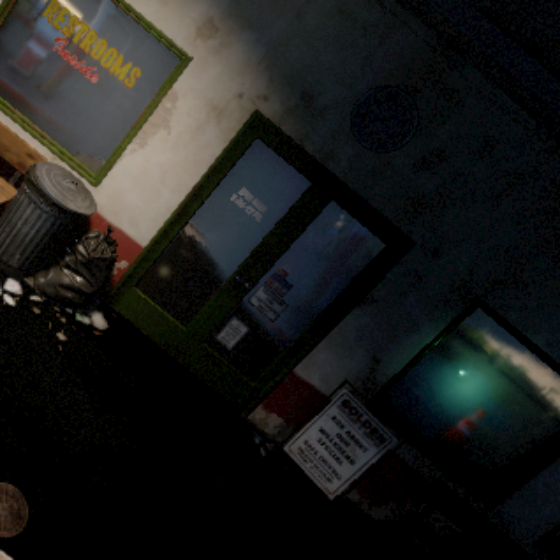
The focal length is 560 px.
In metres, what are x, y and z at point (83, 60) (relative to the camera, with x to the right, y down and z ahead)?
(-1.88, -2.11, 5.01)

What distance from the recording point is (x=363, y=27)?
4.81m

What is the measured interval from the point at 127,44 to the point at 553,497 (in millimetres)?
6141

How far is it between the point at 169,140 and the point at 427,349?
321 centimetres

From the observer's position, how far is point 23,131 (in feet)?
17.1

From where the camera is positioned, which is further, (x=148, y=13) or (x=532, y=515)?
(x=532, y=515)

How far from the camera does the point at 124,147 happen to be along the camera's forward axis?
17.0 feet

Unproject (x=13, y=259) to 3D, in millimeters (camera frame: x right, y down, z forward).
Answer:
(-2457, -207, 4937)

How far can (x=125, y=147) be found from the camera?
519 cm

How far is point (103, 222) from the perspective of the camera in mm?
5483

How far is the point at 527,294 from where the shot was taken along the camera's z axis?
556cm

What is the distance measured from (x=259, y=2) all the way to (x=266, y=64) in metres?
0.53

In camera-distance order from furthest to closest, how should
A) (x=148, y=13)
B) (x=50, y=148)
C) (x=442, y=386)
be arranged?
(x=442, y=386) → (x=50, y=148) → (x=148, y=13)

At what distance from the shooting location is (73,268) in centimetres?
514

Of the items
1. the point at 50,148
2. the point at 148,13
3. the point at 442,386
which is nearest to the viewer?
the point at 148,13

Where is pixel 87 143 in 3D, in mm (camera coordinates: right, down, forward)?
(-1912, -1369, 5276)

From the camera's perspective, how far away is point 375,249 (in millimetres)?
5572

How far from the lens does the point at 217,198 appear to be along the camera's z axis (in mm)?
5457

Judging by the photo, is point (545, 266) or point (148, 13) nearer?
point (148, 13)

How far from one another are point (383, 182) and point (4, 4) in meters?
3.90

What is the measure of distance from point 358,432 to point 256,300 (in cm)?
158

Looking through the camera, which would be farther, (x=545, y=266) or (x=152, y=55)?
(x=545, y=266)

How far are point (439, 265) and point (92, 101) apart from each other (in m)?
3.66
